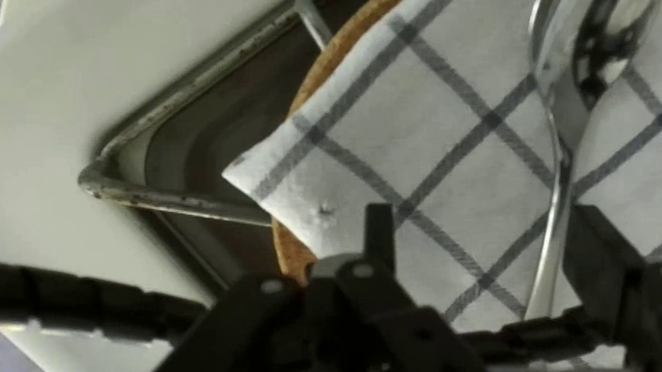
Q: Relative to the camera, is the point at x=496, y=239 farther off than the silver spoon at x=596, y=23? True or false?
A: True
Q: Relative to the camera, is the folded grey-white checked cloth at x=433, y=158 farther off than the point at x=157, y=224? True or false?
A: False
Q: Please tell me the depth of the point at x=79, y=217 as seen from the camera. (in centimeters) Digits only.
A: 24.7
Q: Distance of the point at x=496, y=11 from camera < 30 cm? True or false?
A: True
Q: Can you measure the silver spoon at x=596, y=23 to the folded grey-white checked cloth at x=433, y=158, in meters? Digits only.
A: 0.059
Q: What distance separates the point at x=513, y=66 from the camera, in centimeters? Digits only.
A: 16.7
